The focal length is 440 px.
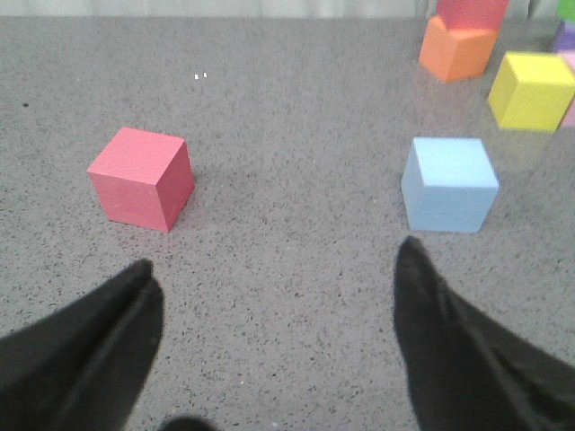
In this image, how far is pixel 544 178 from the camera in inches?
17.28

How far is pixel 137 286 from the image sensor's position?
0.321 feet

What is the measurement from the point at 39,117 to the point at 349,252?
0.390 meters

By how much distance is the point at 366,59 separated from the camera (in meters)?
0.604

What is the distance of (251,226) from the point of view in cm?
39.6

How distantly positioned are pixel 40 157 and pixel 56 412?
0.456 meters

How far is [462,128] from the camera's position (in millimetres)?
496

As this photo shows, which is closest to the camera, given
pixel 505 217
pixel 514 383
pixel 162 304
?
pixel 514 383

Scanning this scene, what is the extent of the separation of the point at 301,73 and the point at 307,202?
9.17 inches

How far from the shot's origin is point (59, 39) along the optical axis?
0.643 m

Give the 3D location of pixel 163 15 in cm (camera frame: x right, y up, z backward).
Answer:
(-19.6, 28.4, -70.1)

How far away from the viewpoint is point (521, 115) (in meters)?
0.481

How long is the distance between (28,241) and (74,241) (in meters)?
0.040

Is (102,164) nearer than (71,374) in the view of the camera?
No

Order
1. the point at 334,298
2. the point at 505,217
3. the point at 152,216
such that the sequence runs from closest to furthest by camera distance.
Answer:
the point at 334,298 < the point at 152,216 < the point at 505,217

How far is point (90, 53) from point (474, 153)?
0.520 m

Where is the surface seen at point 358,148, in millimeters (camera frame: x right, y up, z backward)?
(76, 50, -472)

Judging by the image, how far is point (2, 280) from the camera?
356 mm

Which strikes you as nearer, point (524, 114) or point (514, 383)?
point (514, 383)

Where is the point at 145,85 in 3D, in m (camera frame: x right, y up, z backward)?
(-0.179, 0.139, -0.558)

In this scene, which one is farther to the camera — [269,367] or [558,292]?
[558,292]

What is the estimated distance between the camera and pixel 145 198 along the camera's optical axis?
0.362m

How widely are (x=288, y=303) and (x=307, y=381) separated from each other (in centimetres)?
6.0
